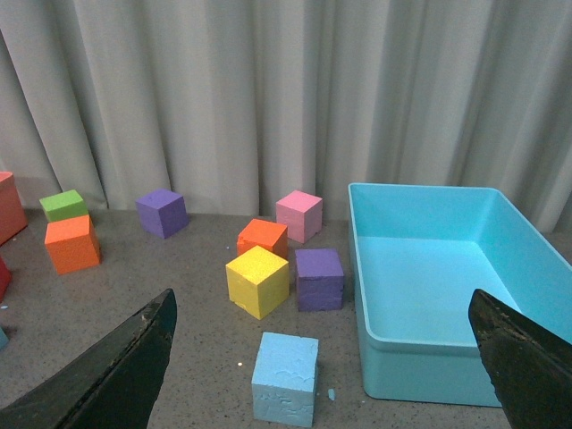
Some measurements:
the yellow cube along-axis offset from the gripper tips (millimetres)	275
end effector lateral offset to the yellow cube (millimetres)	46 left
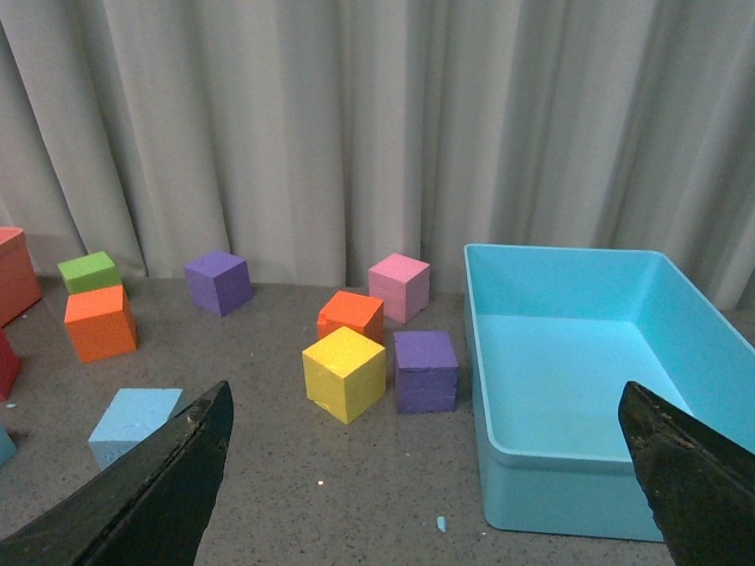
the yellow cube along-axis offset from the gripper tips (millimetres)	275
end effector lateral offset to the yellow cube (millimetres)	40 left
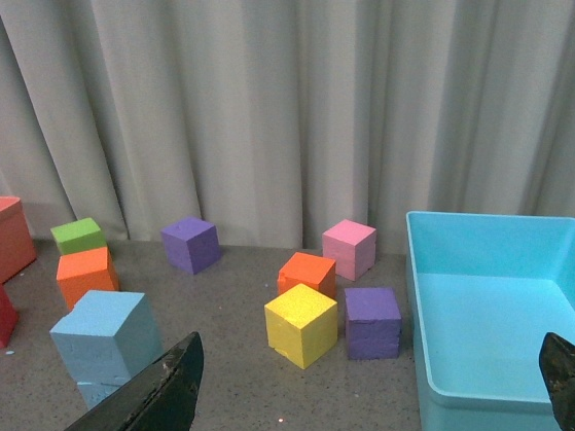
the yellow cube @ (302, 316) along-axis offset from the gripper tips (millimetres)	276
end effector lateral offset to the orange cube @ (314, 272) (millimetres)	29 left
